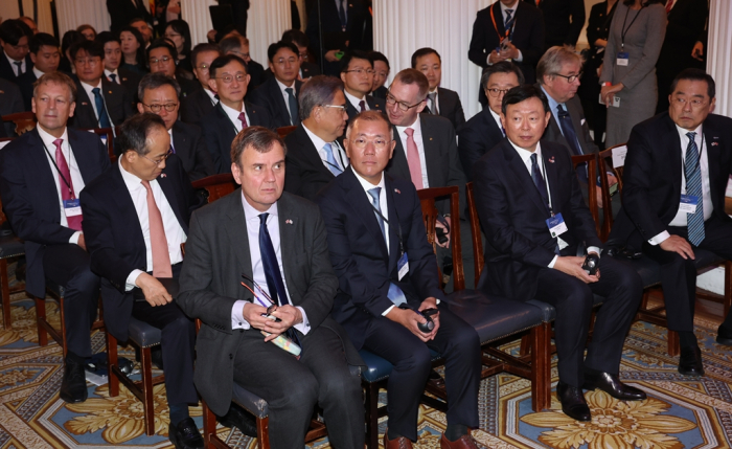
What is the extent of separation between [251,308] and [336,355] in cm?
36

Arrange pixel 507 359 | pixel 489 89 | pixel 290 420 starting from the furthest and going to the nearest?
pixel 489 89 → pixel 507 359 → pixel 290 420

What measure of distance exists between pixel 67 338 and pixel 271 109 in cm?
304

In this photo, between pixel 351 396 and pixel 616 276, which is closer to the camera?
pixel 351 396

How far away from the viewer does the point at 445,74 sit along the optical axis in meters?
5.63

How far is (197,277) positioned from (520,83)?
2.66 metres

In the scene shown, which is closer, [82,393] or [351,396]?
[351,396]

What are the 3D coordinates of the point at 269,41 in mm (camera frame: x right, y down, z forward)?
(-1092, -2067, 8094)

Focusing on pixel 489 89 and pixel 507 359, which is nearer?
pixel 507 359

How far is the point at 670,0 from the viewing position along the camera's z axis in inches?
295

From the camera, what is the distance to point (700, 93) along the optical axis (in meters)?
3.86

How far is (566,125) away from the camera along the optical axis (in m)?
4.54

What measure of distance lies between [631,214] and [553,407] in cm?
121

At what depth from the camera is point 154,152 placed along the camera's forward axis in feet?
10.4

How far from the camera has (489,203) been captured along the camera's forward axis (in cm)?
336

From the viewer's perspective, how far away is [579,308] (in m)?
3.19

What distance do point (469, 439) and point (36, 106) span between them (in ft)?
9.08

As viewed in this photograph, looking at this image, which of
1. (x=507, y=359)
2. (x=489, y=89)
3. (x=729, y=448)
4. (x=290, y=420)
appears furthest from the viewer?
(x=489, y=89)

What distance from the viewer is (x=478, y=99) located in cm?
571

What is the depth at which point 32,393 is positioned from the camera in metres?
3.50

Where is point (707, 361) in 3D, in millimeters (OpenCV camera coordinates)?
(1797, 721, 3771)

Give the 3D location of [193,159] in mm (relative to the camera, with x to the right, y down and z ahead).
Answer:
(-1059, -399, 4414)

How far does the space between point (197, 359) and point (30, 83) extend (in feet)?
16.2
